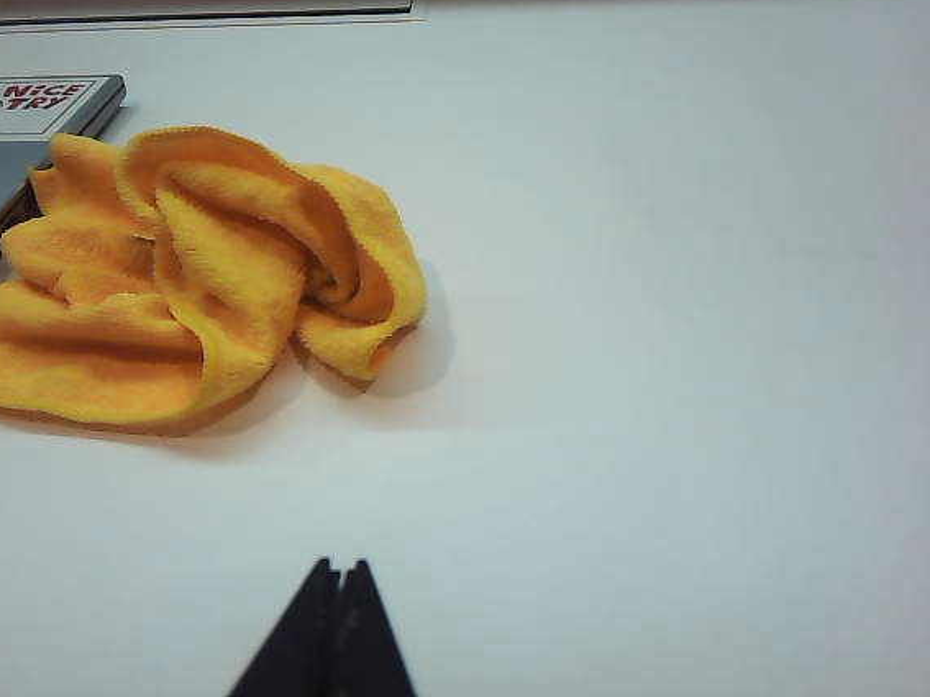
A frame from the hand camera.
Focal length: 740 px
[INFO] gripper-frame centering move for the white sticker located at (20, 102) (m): 0.234 left, then 0.051 down
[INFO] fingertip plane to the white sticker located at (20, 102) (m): 0.377
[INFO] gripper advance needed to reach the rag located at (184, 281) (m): 0.188
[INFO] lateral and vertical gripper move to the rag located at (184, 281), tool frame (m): 0.085 left, then 0.064 down
